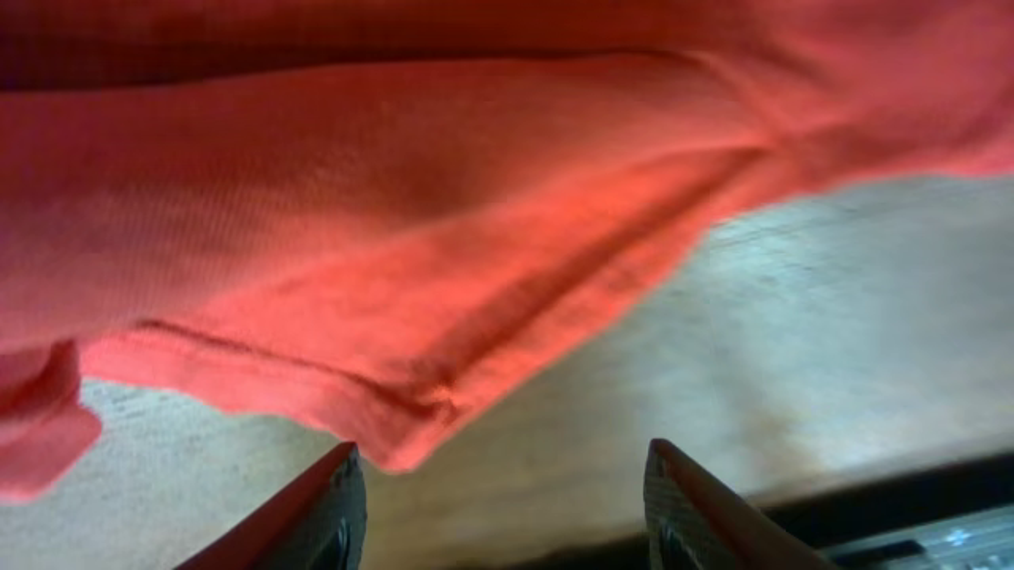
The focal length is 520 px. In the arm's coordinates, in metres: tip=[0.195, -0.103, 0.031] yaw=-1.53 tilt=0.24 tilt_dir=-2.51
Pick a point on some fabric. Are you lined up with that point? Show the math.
Fabric: at (350, 197)
Where the gripper would land: (482, 322)
Offset right in the image ≈ -0.024 m
Offset up in the image ≈ 0.040 m
Image right, in the arm's axes = (cos(yaw), sin(yaw)) = (cos(-1.53), sin(-1.53)) = (0.041, -0.999)
Image up, in the arm's axes = (-sin(yaw), cos(yaw)) = (0.999, 0.041)
Move = offset right × image right + offset up × image up = -0.024 × (0.041, -0.999) + 0.040 × (0.999, 0.041) = (0.039, 0.026) m
Target = tip + move = (0.195, -0.103) + (0.039, 0.026) = (0.234, -0.077) m
Length of the move = √(0.039² + 0.026²) = 0.047 m
Lined up (within 0.02 m)? 0.047 ≥ 0.02, so no
